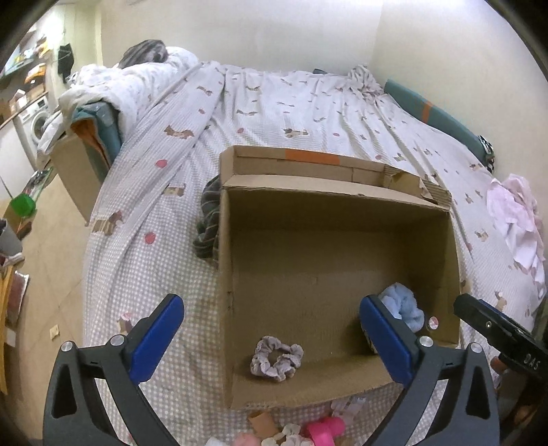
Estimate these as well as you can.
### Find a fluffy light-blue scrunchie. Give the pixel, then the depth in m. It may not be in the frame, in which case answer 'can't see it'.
(400, 306), 0.235 m

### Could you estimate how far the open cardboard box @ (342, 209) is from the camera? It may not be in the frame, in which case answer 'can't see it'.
Close to 0.214 m.

